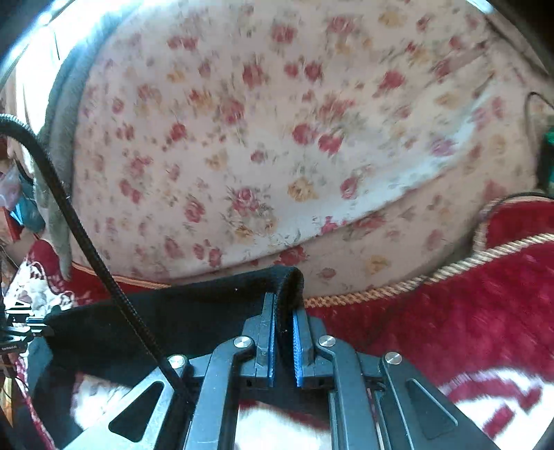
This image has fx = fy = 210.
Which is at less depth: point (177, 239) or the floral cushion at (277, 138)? The floral cushion at (277, 138).
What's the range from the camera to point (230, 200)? 22.9cm.
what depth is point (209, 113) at 21.8cm.
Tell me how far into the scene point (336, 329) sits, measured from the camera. 21.0cm.
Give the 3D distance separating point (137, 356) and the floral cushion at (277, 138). 28.6cm.
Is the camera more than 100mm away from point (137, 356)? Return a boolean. True
